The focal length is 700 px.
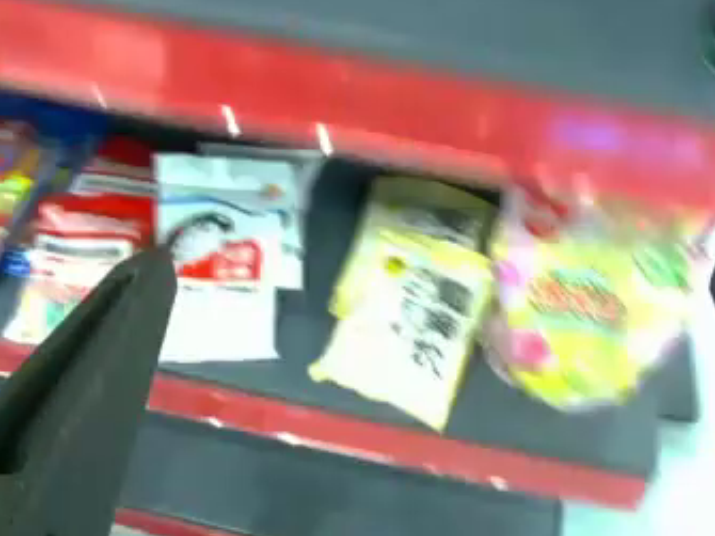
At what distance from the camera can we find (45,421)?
0.280ft

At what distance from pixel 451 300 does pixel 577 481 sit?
0.211 meters

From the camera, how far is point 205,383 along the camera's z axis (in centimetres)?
67.7

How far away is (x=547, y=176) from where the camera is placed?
314 mm

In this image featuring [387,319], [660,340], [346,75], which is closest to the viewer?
[346,75]

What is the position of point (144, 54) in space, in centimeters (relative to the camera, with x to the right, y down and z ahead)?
(-9.6, -9.6, 32.3)

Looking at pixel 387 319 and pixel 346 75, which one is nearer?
pixel 346 75

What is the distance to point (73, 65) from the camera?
334 millimetres

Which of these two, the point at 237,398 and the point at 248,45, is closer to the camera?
the point at 248,45

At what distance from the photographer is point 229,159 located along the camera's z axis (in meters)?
0.750

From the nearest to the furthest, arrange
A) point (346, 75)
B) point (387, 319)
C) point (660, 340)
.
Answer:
point (346, 75) < point (660, 340) < point (387, 319)

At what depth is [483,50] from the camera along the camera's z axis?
312mm

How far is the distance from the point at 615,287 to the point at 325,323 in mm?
289

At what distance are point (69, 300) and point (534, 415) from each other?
18.43 inches

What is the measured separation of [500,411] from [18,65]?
1.626ft

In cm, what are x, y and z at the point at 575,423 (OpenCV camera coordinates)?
(20.8, 14.9, 65.8)

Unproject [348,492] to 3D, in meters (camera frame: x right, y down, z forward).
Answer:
(-0.012, 0.328, 1.016)

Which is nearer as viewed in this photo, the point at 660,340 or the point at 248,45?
the point at 248,45

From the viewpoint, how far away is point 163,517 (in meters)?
1.000

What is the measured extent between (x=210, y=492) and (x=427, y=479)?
0.318 metres

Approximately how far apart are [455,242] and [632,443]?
0.266 m

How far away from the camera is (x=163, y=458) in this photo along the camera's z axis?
40.87 inches

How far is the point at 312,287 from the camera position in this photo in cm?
73.6
